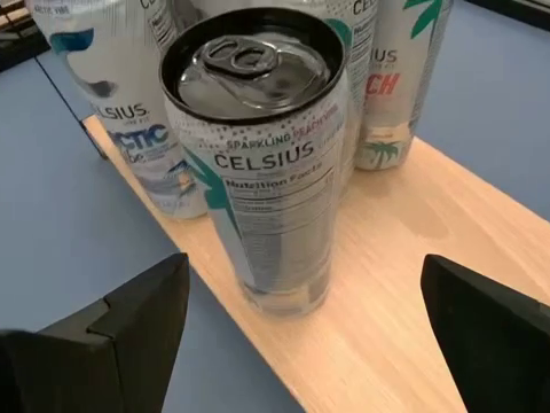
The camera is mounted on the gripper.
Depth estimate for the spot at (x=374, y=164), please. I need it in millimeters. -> The spot at (x=374, y=164) sits about 268 mm away.
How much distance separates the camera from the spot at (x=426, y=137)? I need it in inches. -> The depth is 14.0 in.
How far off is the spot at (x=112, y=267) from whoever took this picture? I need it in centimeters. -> The camera is 29.5 cm from the spot at (x=112, y=267).
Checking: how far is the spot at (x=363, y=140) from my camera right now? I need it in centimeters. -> It's roughly 25.1 cm from the lens.
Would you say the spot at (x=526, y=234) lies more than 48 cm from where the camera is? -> No
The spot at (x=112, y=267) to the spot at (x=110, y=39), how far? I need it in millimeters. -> I get 191 mm.
